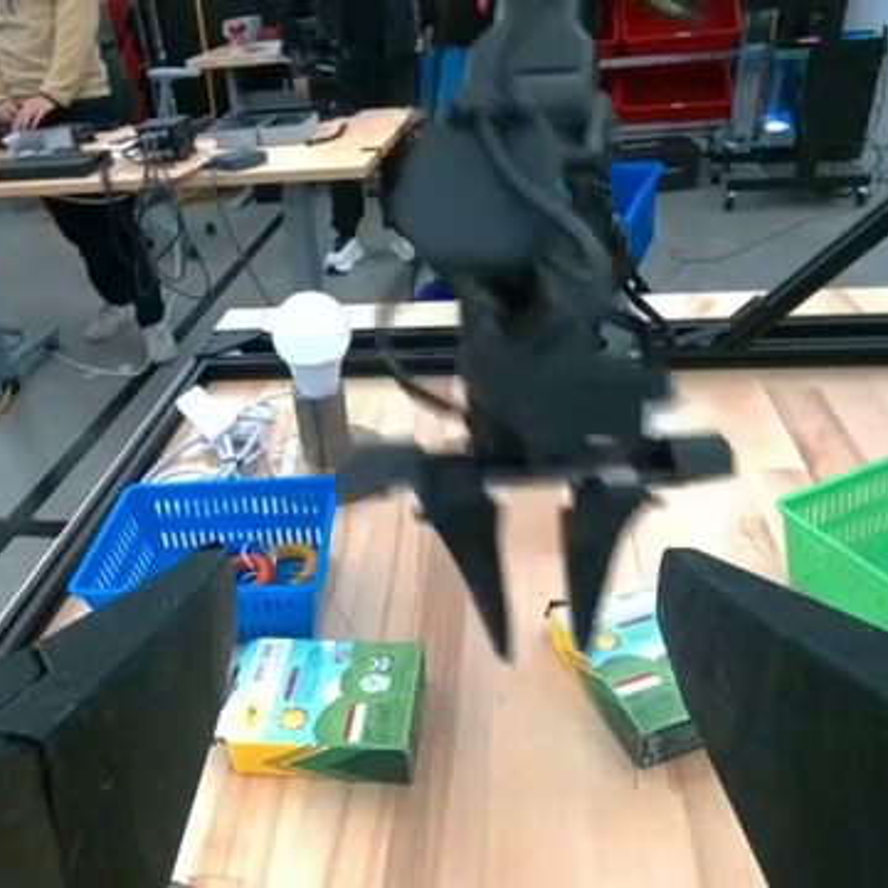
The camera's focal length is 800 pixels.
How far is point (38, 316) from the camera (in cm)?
330.9
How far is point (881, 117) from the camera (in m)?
3.73
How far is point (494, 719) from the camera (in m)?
0.43
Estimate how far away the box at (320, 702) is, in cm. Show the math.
Real size ≈ 7.2 cm
Endpoints: (317, 776), (323, 643)
Size in pixels = √((323 − 317)² + (776 − 643)²) = 133 px
Depth = focal length × real size ÷ size in pixels = 800 × 7.2 ÷ 133 = 43.3 cm
